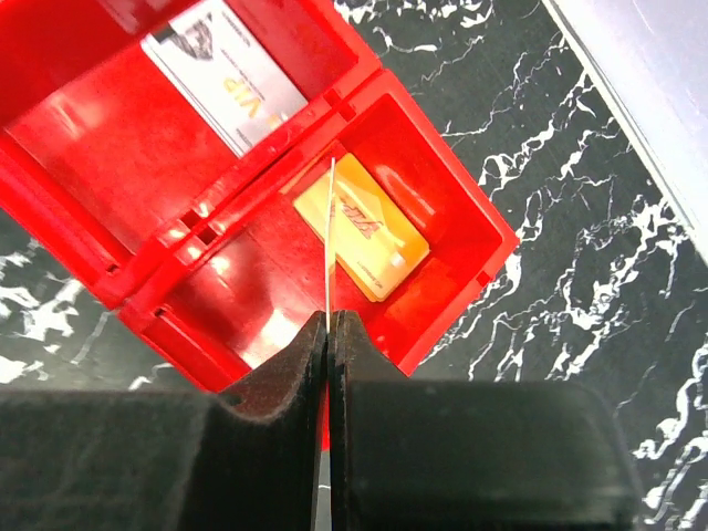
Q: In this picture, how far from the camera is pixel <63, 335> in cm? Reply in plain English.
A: 23.4 cm.
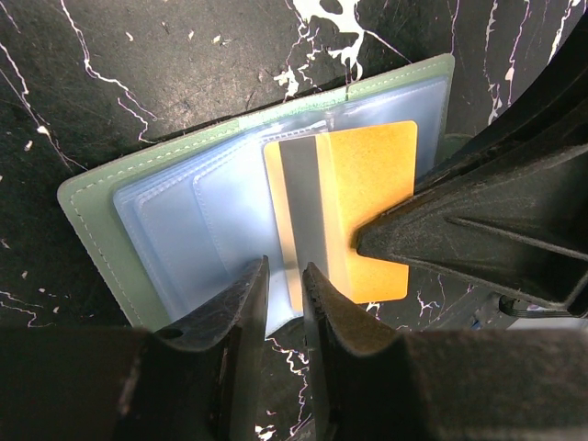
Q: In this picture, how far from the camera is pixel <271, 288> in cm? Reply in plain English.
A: 15.4 cm.
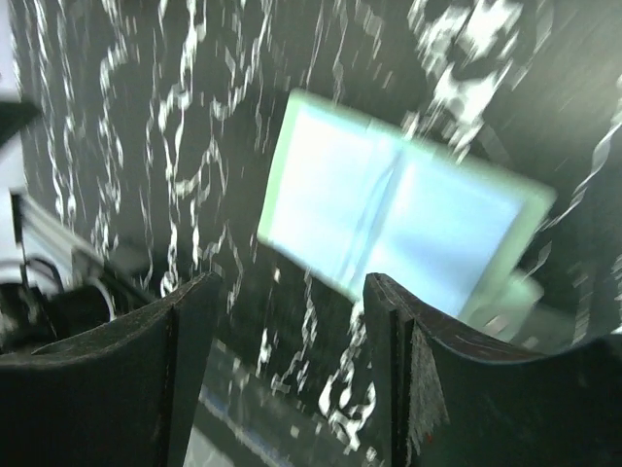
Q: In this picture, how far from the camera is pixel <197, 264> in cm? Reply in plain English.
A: 34.6 cm.
